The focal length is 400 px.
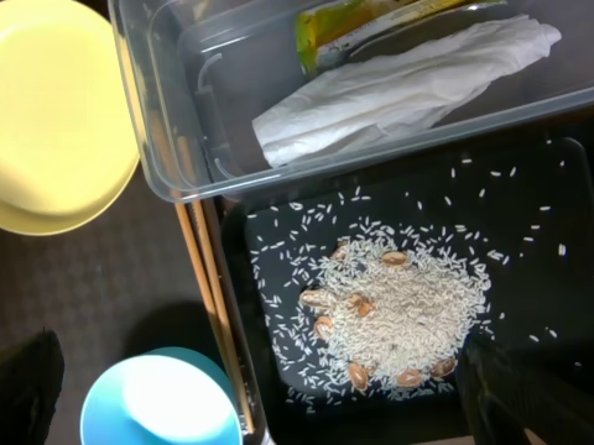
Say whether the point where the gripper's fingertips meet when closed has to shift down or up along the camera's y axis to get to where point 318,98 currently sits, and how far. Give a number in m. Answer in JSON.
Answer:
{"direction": "up", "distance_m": 0.119}

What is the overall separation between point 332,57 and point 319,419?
0.890 feet

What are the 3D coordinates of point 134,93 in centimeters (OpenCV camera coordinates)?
(-8.5, -6.8, 20.2)

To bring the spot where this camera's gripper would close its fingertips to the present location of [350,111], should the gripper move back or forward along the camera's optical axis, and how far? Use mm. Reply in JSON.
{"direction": "forward", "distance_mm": 179}

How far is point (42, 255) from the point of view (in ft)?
1.046

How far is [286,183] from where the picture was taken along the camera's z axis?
0.307 meters

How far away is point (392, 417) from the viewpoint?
31.1 cm

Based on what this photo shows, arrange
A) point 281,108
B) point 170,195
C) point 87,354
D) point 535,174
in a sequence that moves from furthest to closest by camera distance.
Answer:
1. point 87,354
2. point 535,174
3. point 281,108
4. point 170,195

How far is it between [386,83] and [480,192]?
0.343 feet

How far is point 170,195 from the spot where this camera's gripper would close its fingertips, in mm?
131

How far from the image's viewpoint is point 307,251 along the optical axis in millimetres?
310

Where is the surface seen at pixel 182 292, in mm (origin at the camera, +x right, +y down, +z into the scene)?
(-92, 56, 316)

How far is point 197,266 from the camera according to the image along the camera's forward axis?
31.1 centimetres

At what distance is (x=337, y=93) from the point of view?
0.277 meters

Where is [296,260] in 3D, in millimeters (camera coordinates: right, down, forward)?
(-1, 29, 310)

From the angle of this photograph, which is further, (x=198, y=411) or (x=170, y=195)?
(x=198, y=411)

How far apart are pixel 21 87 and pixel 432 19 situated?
322 millimetres

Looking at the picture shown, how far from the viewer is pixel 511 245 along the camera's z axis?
303 mm

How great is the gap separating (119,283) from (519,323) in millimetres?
307

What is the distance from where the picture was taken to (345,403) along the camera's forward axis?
12.46 inches

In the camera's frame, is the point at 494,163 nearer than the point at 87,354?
Yes

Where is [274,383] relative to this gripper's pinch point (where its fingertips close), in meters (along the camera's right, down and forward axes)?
(-0.008, 0.092, 0.220)

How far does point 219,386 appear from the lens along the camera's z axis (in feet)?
0.919

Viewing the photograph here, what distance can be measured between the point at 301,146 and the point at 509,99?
0.149 metres

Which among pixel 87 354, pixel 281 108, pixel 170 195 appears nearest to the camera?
pixel 170 195

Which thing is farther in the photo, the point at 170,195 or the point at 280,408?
the point at 280,408

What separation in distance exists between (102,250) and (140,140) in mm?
157
